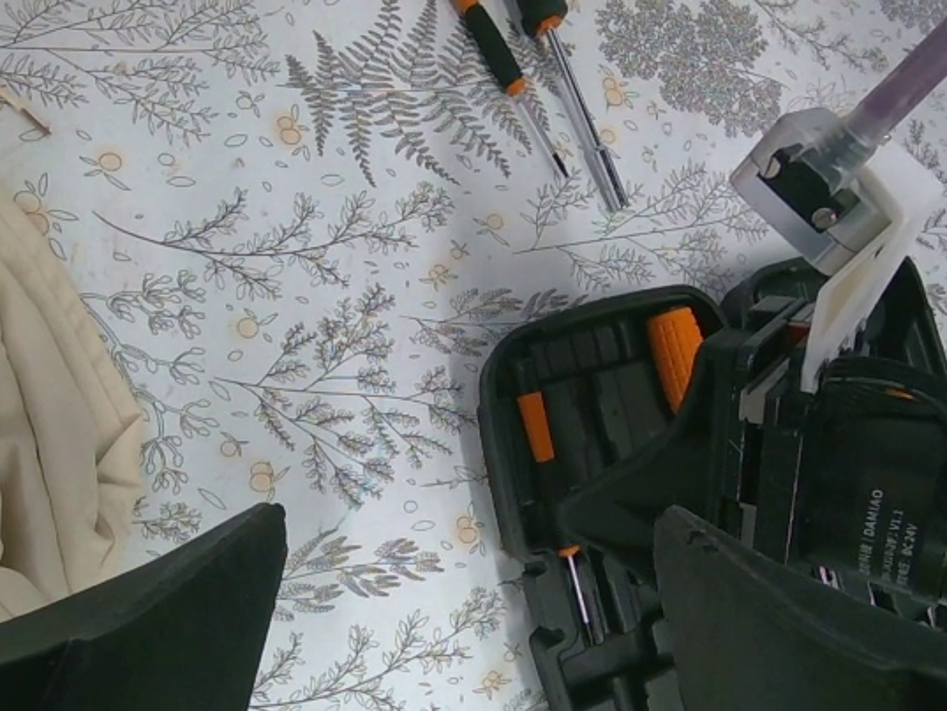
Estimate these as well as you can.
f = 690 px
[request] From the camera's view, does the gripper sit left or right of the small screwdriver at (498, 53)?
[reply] left
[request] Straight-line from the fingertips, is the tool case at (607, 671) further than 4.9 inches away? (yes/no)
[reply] yes
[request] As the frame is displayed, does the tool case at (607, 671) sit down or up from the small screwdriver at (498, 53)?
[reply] down
